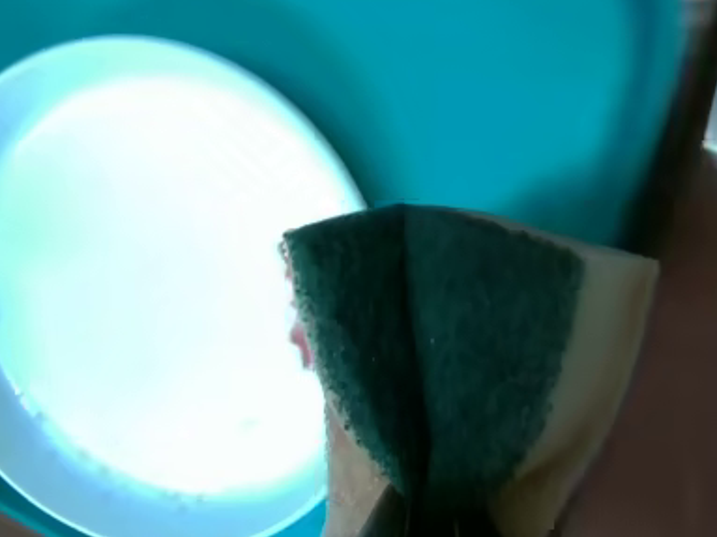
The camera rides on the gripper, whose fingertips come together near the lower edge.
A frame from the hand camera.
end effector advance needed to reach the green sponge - 0.3 inches
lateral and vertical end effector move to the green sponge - Right by 0.1 inches, then up by 1.4 inches
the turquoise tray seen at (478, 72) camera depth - 7.7 inches
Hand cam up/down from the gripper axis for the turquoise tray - Up
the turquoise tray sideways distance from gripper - Right by 0.6 inches
